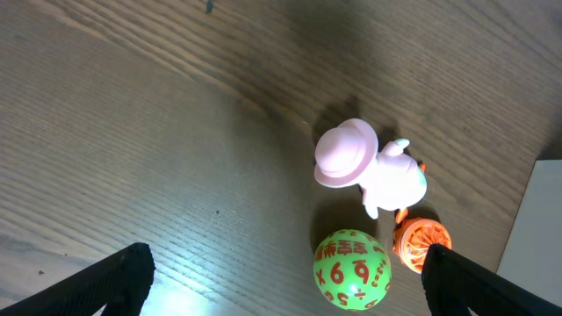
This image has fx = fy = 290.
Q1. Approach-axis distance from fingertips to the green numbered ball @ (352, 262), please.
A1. Approx. 9.3 cm.

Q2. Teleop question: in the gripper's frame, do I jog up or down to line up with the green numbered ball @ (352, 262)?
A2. You'd move down.

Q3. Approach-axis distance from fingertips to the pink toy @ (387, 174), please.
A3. Approx. 14.8 cm.

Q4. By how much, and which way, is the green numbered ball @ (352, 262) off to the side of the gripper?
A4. Just about 5.5 cm right.

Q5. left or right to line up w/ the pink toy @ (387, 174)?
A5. From what I can see, right.

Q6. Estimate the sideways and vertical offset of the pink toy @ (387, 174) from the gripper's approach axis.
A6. The gripper should go 9.2 cm right and 5.0 cm down.

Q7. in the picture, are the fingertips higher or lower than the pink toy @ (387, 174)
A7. In the picture, the fingertips appear lower than the pink toy @ (387, 174).

